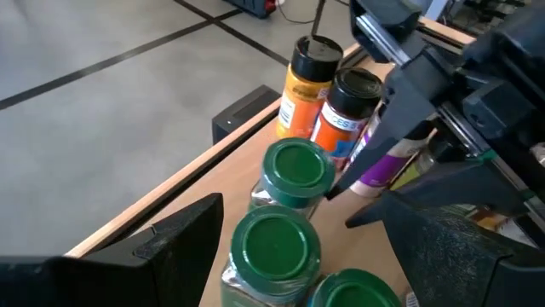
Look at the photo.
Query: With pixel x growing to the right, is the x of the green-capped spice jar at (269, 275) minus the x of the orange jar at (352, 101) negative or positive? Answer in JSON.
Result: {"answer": "negative"}
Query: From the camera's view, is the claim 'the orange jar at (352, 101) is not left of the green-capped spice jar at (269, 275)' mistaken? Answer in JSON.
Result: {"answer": "no"}
